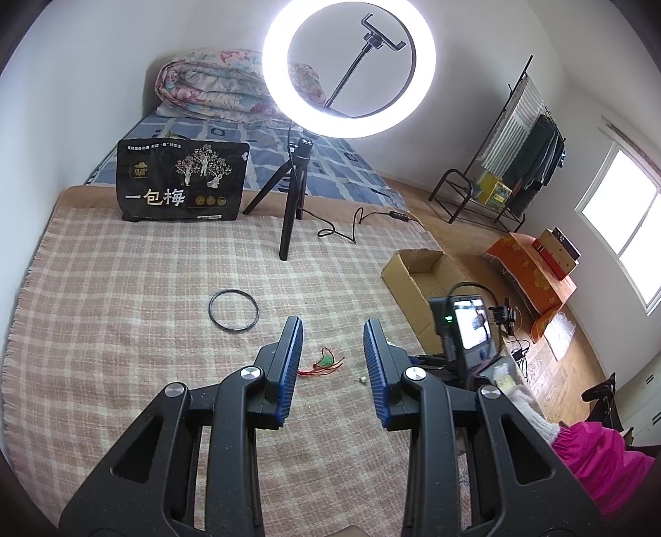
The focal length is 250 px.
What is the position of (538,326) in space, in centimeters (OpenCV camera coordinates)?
(137.2, 43.7, 122.4)

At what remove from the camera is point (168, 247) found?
0.347 m

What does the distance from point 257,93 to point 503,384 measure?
45.30 inches

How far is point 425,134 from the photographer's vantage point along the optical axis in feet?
5.893

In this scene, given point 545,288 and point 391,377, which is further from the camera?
point 545,288

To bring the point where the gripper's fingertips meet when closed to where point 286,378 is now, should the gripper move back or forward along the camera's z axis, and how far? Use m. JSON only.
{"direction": "back", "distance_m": 0.052}

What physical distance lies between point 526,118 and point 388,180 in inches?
56.12

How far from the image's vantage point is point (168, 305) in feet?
0.926

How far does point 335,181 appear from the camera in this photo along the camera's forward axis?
0.794m

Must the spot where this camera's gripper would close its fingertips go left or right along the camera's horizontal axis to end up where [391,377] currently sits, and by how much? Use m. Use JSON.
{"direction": "right", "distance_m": 0.021}

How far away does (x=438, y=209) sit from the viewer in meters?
1.991

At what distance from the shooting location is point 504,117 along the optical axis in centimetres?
140.4

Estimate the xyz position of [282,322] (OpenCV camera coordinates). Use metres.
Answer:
(-0.068, 0.086, 0.341)

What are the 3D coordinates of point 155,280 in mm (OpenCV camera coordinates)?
(-248, 29, 296)

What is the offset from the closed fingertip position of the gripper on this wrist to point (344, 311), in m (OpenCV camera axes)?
(0.021, 0.046, 0.267)

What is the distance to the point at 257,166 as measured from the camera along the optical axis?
0.685 meters

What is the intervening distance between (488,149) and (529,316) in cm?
130.6

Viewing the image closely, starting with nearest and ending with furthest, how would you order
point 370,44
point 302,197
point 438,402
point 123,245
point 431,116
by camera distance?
point 438,402 < point 370,44 < point 123,245 < point 302,197 < point 431,116

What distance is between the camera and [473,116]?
175.0 cm

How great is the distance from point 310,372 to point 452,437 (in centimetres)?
27.5

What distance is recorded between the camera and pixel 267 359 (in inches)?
3.42

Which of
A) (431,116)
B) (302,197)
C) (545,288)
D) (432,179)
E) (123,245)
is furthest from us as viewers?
(432,179)

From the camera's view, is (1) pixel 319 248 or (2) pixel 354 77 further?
(2) pixel 354 77

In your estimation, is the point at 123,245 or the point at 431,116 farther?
the point at 431,116

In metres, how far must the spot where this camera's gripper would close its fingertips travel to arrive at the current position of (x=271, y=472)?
0.208

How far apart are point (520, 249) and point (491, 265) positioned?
0.280 metres

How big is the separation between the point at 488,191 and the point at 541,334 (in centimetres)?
132.2
